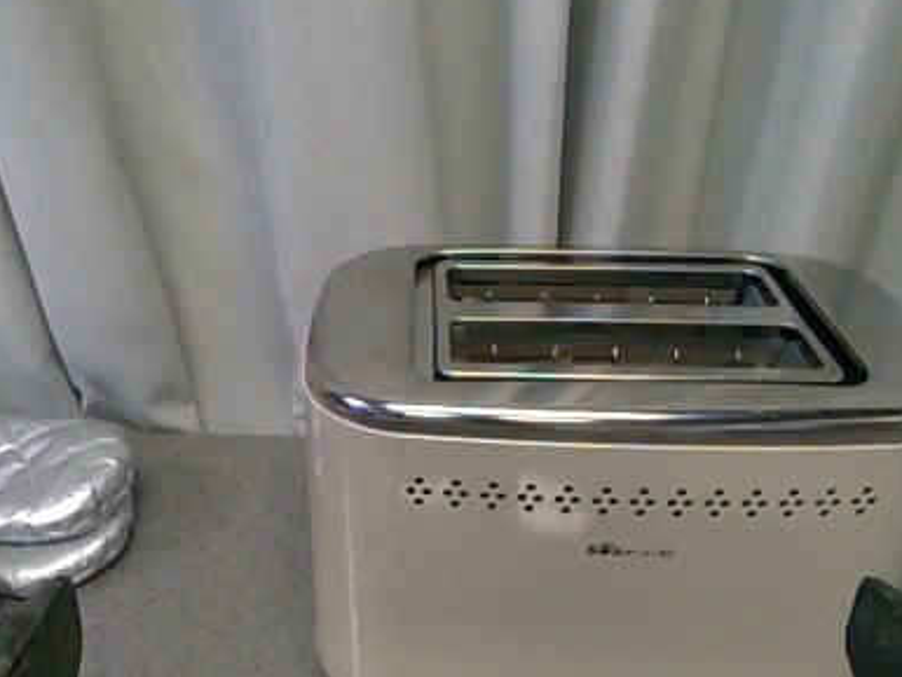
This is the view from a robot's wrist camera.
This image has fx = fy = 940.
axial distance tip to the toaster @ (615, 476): 19.1 centimeters.
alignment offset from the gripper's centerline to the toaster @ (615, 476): Right: 7.7 centimeters and down: 11.8 centimeters.
